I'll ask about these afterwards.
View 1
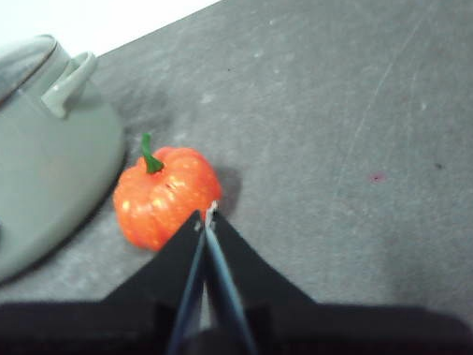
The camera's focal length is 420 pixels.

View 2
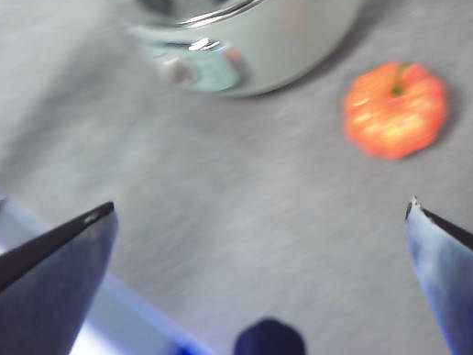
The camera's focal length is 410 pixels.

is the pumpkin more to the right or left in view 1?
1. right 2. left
2. left
